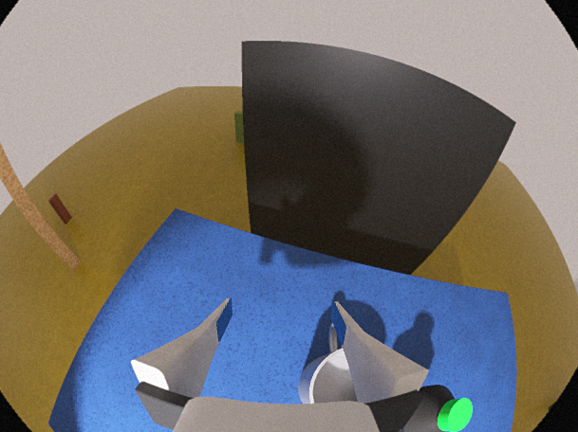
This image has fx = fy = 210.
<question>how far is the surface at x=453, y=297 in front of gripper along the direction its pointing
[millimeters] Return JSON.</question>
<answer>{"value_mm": 123}</answer>
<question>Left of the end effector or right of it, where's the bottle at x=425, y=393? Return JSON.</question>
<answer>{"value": "right"}</answer>
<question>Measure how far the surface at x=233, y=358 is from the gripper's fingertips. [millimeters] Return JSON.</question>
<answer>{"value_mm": 141}</answer>
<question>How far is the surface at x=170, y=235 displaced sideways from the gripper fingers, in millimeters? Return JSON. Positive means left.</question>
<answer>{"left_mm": 198}</answer>
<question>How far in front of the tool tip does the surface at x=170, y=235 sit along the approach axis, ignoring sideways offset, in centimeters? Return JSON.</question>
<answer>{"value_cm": 19.0}</answer>
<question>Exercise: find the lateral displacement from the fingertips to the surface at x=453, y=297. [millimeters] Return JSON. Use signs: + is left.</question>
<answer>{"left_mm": -300}</answer>
